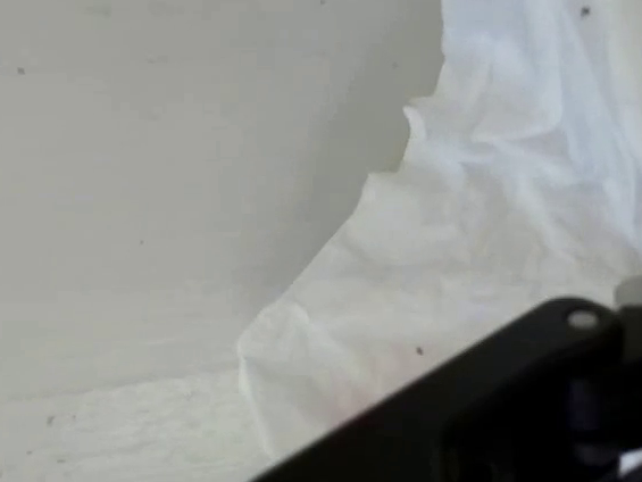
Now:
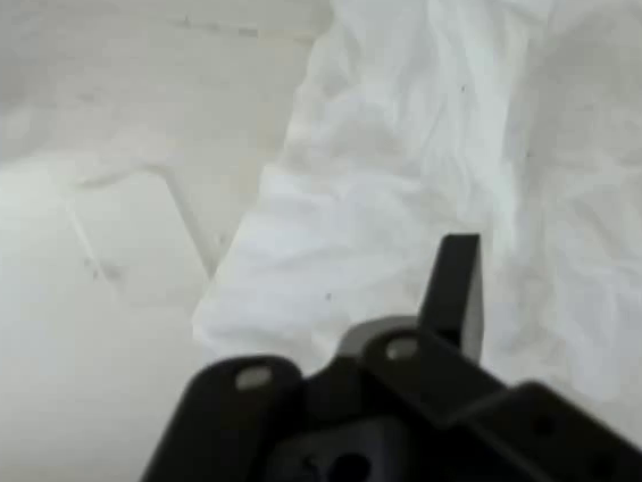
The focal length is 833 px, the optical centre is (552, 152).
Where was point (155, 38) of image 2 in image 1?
out of view
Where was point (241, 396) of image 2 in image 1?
on the gripper
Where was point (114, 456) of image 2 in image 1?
out of view
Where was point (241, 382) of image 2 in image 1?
on the gripper
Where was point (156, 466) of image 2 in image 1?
on the gripper
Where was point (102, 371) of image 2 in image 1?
out of view
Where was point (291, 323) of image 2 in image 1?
out of view
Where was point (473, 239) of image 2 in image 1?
on the gripper
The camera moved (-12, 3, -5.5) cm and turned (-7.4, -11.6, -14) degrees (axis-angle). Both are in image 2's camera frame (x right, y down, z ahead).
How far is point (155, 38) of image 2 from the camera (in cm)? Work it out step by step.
Match in image 1: out of view, so can't triangulate
Estimated depth ≈ 28.6 cm
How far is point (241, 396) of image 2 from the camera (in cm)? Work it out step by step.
Match in image 1: it moves with the camera, so can't triangulate
Estimated depth ≈ 10.3 cm
